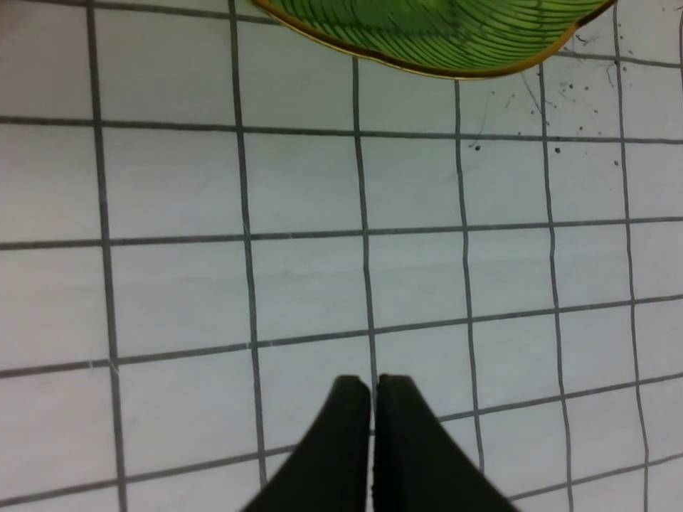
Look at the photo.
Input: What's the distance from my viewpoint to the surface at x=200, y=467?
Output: ~23.1 cm
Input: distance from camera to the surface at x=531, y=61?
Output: ~25.0 cm
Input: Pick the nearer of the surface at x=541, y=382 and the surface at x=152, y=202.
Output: the surface at x=152, y=202
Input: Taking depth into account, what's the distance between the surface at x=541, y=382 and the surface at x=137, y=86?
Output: ~21.1 cm
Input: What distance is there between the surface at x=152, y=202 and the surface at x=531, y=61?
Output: ~15.2 cm
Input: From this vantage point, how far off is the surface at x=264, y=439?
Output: ~24.0 cm
